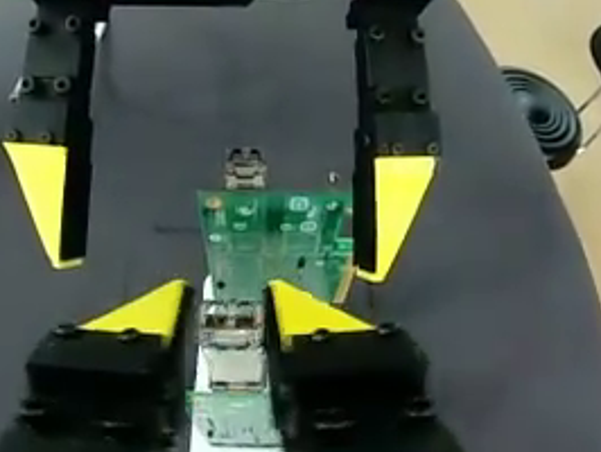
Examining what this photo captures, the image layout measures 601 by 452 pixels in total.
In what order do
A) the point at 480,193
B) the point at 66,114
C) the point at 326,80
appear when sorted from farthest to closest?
1. the point at 326,80
2. the point at 480,193
3. the point at 66,114

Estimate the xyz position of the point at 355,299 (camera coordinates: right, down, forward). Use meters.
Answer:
(0.037, 0.050, 0.317)

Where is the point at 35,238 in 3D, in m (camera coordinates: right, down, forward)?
(-0.196, 0.018, 0.320)

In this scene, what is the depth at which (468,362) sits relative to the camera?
0.961 feet

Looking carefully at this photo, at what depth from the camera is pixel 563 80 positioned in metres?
1.632

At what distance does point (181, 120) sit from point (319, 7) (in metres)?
0.236

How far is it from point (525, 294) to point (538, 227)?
0.065m

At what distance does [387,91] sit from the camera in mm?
135

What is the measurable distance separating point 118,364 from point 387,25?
0.121 metres

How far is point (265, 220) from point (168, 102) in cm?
26.5

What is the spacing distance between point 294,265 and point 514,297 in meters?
0.190

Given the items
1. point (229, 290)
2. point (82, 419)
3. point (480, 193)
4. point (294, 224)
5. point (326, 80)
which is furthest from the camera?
point (326, 80)

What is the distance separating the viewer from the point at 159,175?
36.4 centimetres

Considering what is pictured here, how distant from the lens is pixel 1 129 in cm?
37.6

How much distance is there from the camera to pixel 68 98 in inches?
4.95

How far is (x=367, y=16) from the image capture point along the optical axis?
0.451ft

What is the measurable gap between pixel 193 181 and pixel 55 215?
241 mm

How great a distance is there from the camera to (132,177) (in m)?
0.360

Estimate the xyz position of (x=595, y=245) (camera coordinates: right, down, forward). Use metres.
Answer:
(0.866, 0.107, 1.220)

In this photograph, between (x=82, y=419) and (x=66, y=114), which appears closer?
(x=82, y=419)

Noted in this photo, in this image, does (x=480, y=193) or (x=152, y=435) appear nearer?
(x=152, y=435)

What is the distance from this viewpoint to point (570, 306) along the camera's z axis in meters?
0.315
